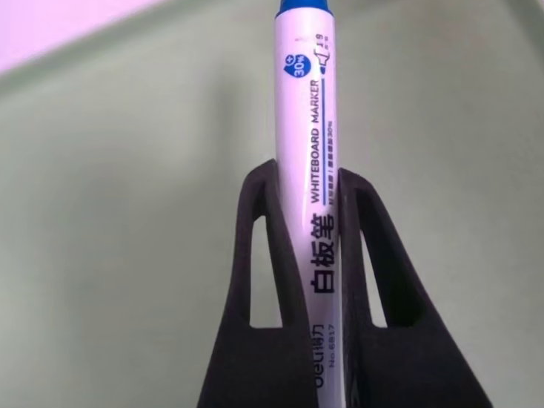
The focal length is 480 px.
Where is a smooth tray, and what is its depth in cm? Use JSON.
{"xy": [15, 225], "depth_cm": 22.1}
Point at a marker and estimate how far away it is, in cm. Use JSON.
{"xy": [305, 103], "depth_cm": 13.6}
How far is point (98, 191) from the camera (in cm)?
21.9
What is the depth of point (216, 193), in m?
0.213
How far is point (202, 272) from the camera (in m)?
0.207
